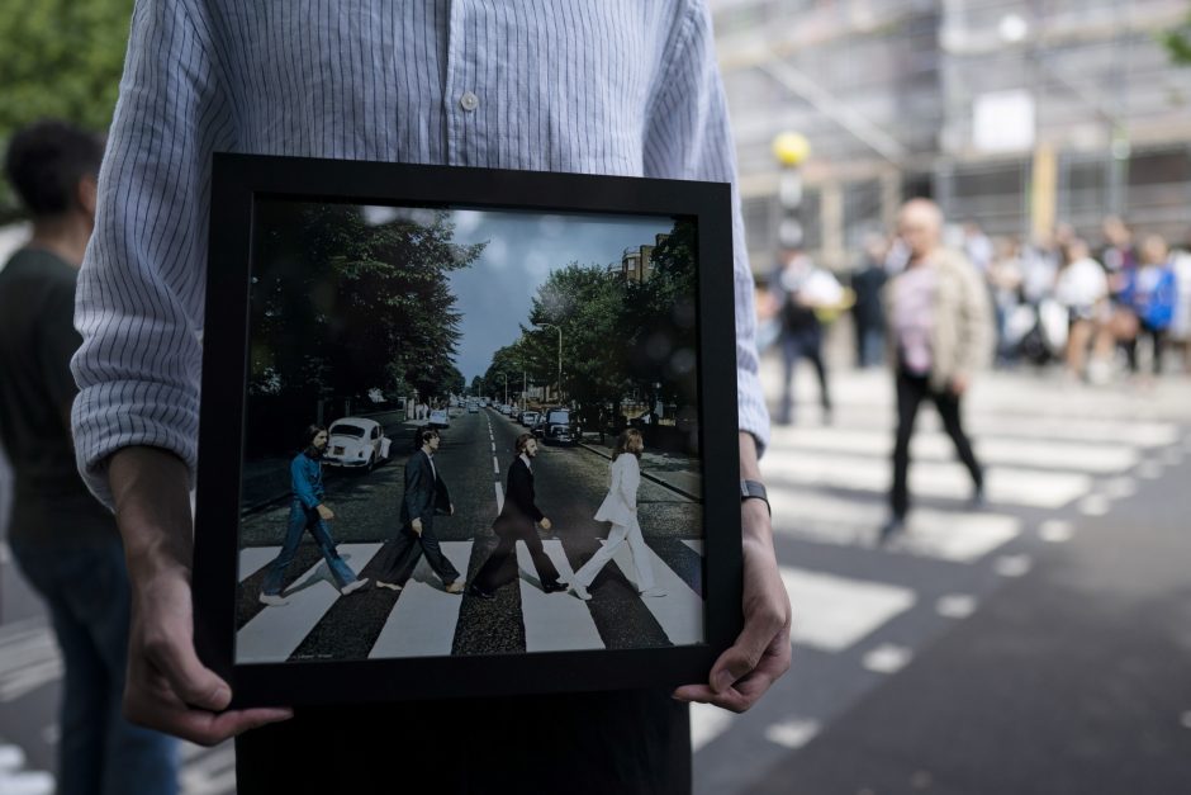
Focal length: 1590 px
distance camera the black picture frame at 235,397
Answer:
1.058 m
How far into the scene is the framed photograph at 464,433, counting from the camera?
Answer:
1.103 m
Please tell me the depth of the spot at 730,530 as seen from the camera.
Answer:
1.121 m
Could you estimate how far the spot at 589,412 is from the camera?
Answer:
1.123 m
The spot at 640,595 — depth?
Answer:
1.102 m
